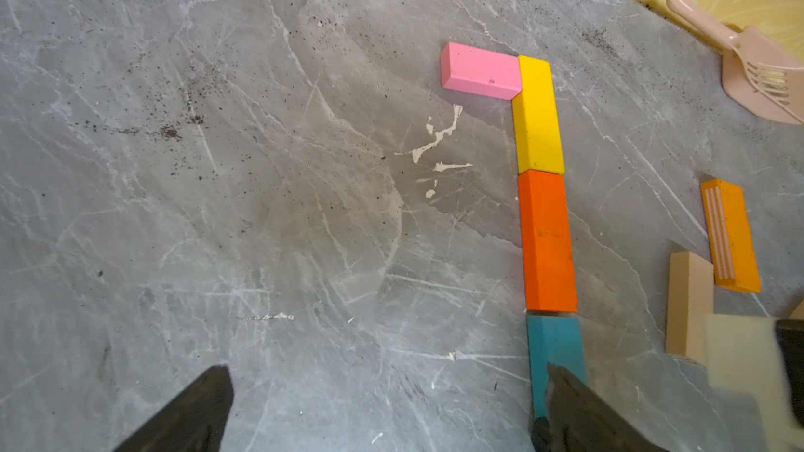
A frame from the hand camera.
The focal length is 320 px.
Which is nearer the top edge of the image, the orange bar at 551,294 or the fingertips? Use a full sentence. The orange bar at 551,294 is nearer the top of the image than the fingertips.
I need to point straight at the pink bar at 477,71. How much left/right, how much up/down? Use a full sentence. The in-plane displacement between the gripper axis and the pink bar at 477,71 amounts to 2.8 inches right and 2.4 inches up.
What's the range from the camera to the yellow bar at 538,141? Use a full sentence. The yellow bar at 538,141 appears at a camera distance of 9.4 inches.
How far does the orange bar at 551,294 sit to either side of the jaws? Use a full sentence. The arm's lateral step to align the jaws with the orange bar at 551,294 is 4.3 inches right.
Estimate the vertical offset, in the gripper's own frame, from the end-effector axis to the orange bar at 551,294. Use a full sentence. The gripper's vertical error to the orange bar at 551,294, expressed in its own frame, is 2.2 inches down.
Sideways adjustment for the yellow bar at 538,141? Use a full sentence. The off-center distance of the yellow bar at 538,141 from the gripper centerline is 4.5 inches right.
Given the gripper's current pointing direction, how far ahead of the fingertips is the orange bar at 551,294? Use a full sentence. Counting only the direction the gripper points, the orange bar at 551,294 is ahead of the jaw tips by 3.9 inches.
